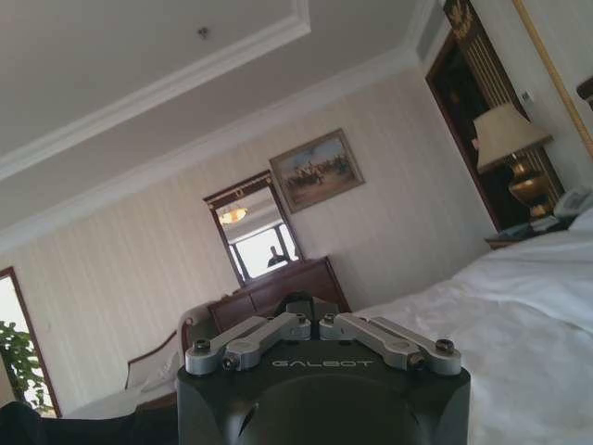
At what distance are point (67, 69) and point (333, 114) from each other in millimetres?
2283

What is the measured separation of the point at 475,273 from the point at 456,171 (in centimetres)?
243.3

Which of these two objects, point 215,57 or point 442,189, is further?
point 442,189

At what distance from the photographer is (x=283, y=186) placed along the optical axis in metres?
3.63

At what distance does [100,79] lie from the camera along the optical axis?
2460 mm

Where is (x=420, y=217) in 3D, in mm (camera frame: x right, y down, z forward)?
(1223, -75, 3473)

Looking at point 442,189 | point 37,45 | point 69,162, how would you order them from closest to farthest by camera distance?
point 37,45 → point 69,162 → point 442,189

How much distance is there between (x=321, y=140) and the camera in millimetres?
3619

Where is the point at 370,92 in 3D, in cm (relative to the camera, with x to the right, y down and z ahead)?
(77.2, -132.2, 359.5)

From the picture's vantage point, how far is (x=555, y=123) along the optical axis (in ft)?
6.79

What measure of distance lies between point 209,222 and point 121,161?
1021 millimetres

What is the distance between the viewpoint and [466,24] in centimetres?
246.7

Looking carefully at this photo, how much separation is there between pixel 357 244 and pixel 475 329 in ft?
8.80

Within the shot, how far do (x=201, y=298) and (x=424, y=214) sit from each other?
235.2 cm

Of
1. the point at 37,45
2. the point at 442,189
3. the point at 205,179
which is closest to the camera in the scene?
the point at 37,45

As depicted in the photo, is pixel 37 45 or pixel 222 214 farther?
pixel 222 214

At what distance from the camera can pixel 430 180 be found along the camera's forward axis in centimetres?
348.0

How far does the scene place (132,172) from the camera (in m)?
3.77

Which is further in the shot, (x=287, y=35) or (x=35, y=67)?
(x=287, y=35)

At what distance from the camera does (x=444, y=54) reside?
9.685 ft

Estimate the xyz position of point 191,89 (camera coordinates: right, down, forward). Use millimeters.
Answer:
(-783, -1052, 2800)

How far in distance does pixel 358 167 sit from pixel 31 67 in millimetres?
2642

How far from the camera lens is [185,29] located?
2.33 meters
